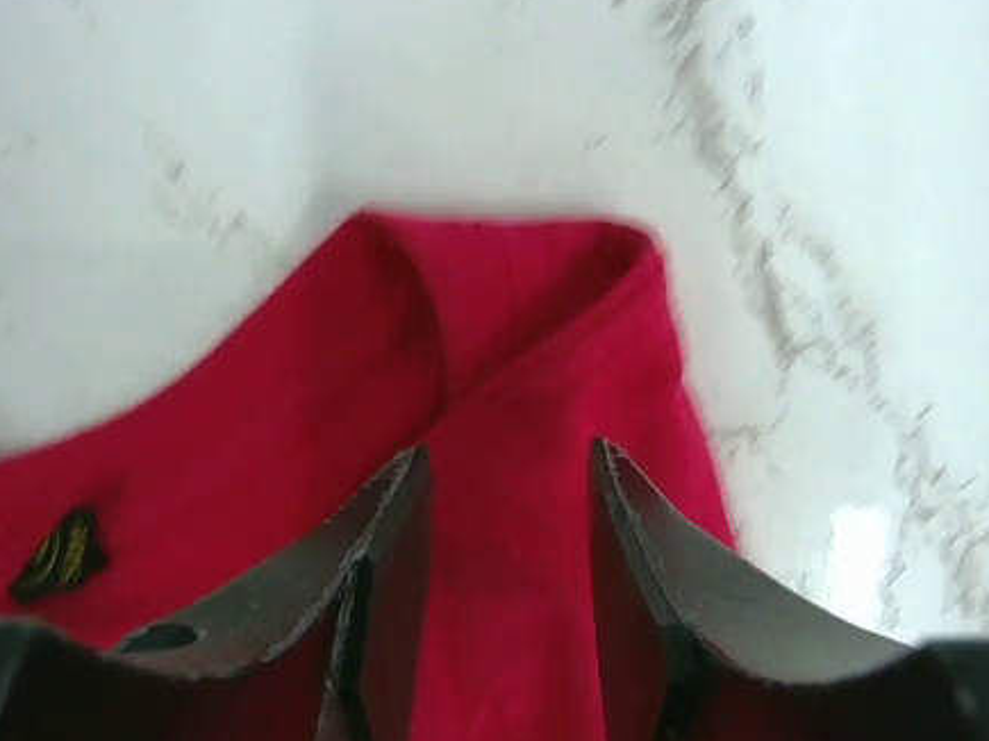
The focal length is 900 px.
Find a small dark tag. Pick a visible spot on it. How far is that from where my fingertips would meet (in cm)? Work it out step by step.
Where the fingertips would meet: pixel (505, 465), depth ≈ 14.9 cm
Small dark tag: pixel (71, 555), depth ≈ 15.3 cm
Ahead = object depth - fingertip depth = 15.3 - 14.9 = 0.4 cm
Right of the fingertips ≈ -7.5 cm
Down from the fingertips ≈ 1.6 cm
Total distance = sqrt(ahead^2 + right^2 + down^2) = sqrt(0.4^2 + (-7.5)^2 + 1.6^2) = 7.7 cm
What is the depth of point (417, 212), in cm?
17.4
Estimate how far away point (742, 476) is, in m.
0.19
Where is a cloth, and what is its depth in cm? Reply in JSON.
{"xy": [494, 344], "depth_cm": 16.5}
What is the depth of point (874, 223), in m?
0.20
